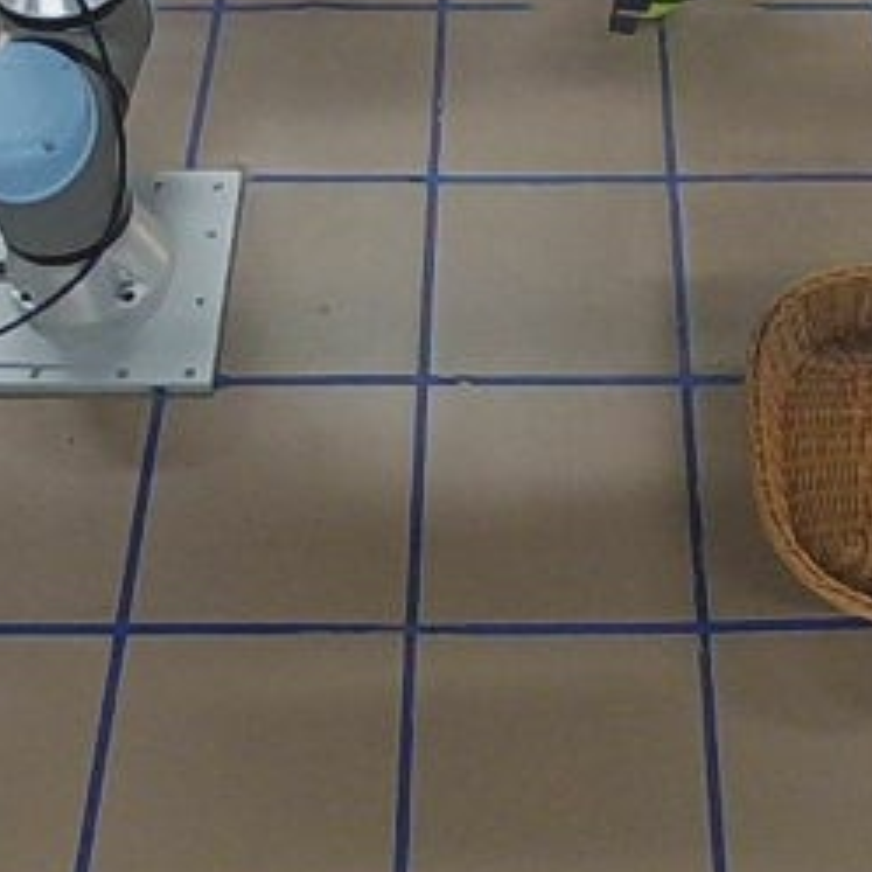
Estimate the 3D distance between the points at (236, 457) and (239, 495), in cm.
4.0
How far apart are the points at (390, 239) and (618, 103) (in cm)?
29.0
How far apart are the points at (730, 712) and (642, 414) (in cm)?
28.2
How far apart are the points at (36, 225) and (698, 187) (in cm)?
62.1
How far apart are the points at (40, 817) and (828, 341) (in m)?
0.773
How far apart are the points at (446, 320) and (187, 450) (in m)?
0.265
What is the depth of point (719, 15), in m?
1.415
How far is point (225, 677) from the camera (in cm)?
104.7
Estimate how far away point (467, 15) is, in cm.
141.2
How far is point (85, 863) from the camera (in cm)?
97.5
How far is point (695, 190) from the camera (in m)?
1.293
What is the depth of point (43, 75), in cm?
104.1
